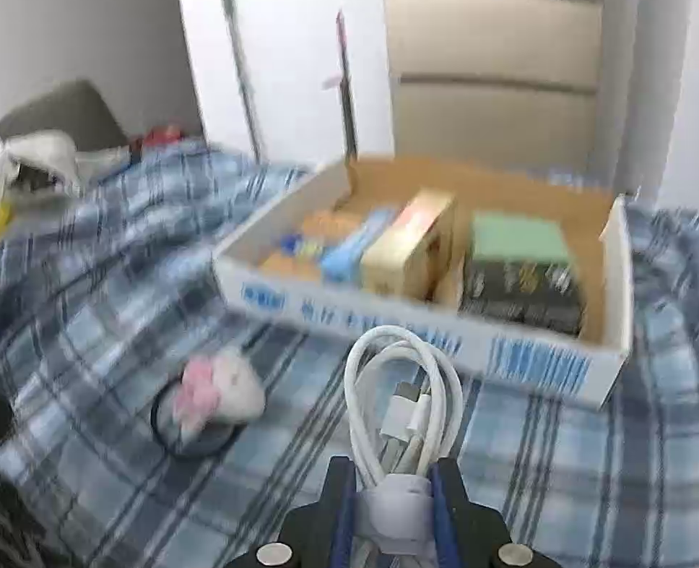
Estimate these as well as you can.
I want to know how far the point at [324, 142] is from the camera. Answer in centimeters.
175.4
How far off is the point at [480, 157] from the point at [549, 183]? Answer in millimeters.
857
